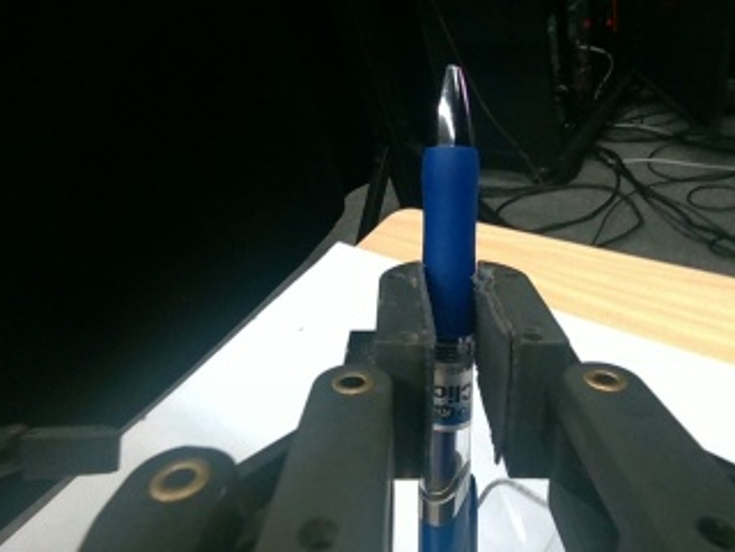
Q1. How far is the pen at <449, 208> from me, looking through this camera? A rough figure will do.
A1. 90 millimeters

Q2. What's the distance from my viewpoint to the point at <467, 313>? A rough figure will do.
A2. 96 millimeters

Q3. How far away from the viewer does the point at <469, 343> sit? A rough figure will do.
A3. 98 millimeters

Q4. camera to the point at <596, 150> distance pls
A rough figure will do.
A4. 1609 millimeters

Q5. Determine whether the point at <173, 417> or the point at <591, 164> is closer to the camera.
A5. The point at <173, 417>

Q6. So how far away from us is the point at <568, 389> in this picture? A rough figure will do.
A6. 65 millimeters

